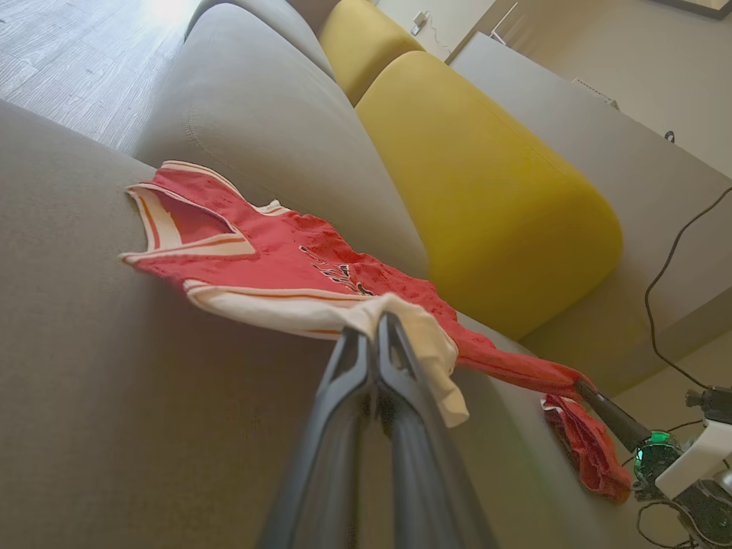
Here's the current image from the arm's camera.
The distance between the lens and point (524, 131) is 35.6 in.
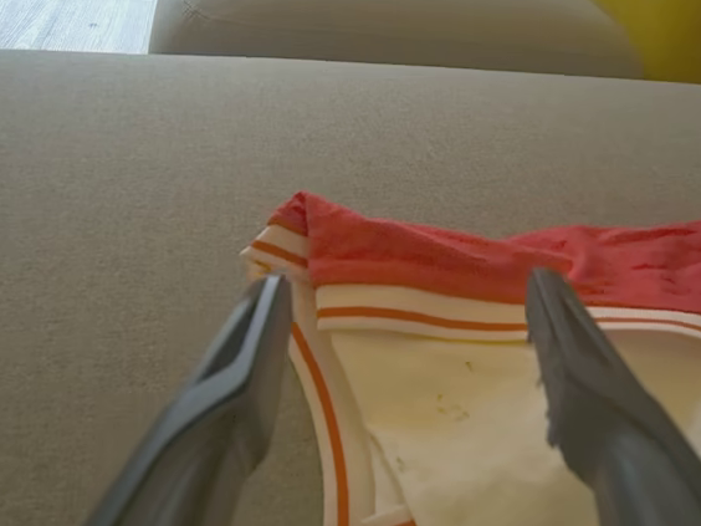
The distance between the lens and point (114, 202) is 11.5 in.
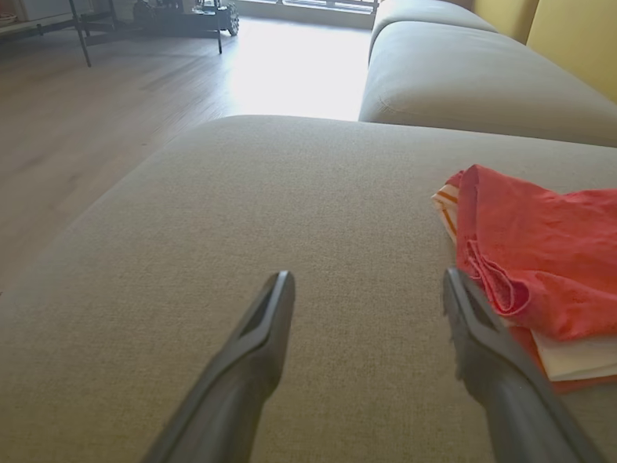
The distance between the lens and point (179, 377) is 8.7 in.
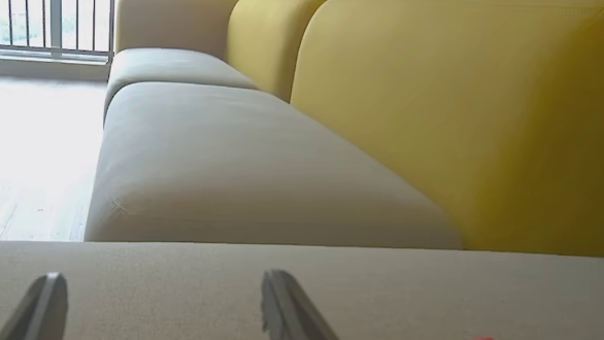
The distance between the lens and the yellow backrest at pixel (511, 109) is 33.7 in.
